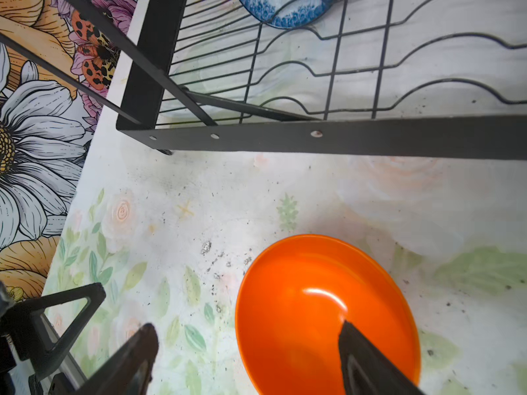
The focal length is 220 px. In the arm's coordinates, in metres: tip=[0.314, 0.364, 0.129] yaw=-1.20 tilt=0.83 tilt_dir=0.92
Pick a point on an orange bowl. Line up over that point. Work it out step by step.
Orange bowl: pixel (323, 308)
Going straight down, the gripper lands at: (313, 296)
Offset right in the image ≈ 0.008 m
Offset up in the image ≈ -0.008 m
Image right, in the arm's axes = (cos(yaw), sin(yaw)) = (cos(-1.20), sin(-1.20)) = (0.362, -0.932)
Image up, in the arm's axes = (-sin(yaw), cos(yaw)) = (0.932, 0.362)
Move = offset right · image right + offset up · image up = 0.008 · (0.362, -0.932) + (-0.008) · (0.932, 0.362) = (-0.005, -0.010) m
Target = tip + move = (0.314, 0.364) + (-0.005, -0.010) = (0.309, 0.354) m
Distance to move = √((-0.005)² + (-0.010)²) = 0.011 m
Lined up to begin with (within 0.02 m)? 0.011 < 0.02, so yes
